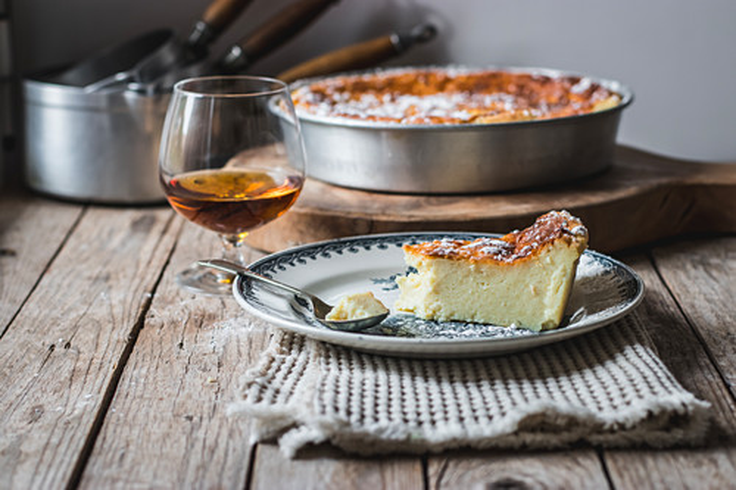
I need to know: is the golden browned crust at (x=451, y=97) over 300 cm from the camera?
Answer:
No.
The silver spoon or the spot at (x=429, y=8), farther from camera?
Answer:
spot at (x=429, y=8)
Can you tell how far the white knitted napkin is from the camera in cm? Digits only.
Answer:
68.2
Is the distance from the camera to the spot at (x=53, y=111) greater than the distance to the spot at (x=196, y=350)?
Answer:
Yes.
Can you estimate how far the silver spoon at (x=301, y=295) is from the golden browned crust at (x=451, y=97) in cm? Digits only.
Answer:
33.9
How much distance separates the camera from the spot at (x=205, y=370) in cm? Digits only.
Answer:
74.4
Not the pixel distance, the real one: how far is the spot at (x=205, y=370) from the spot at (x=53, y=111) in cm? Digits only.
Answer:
39.0
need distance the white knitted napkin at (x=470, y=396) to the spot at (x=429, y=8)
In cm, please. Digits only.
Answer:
59.1
